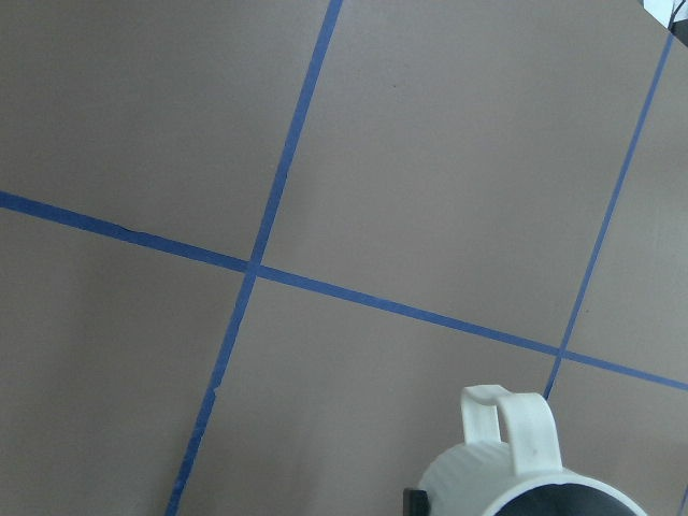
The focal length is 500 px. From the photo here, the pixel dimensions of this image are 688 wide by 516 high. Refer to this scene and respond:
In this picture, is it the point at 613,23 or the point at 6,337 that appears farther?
the point at 613,23

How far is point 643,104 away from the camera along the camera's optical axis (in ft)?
1.926

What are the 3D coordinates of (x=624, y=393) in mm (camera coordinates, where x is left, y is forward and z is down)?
(-370, 660, 176)

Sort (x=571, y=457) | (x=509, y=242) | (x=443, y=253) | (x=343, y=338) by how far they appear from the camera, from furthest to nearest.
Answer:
(x=571, y=457) > (x=509, y=242) > (x=443, y=253) > (x=343, y=338)

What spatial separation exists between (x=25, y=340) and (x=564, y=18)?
562 mm

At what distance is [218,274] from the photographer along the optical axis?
39.0 cm

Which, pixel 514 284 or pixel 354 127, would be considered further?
pixel 514 284

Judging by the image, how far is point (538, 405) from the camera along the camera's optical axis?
0.601ft

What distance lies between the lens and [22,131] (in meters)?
0.318

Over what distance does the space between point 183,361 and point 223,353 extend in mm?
31

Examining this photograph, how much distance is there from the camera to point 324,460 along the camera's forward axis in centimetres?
46.0

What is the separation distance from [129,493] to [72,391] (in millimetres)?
95

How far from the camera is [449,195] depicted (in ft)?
1.571

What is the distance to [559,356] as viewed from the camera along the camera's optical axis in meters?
0.588

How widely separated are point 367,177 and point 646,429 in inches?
22.47

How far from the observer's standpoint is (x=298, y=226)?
413 millimetres

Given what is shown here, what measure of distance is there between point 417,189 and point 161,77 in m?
0.233

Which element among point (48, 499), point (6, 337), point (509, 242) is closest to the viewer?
point (6, 337)

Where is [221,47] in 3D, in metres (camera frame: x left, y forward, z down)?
(0.089, 0.365, -0.156)

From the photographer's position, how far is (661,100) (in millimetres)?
601

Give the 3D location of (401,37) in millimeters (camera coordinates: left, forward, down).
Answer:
(-49, 429, -192)

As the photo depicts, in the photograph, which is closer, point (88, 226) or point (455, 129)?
point (88, 226)

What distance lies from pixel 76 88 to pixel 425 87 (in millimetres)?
279
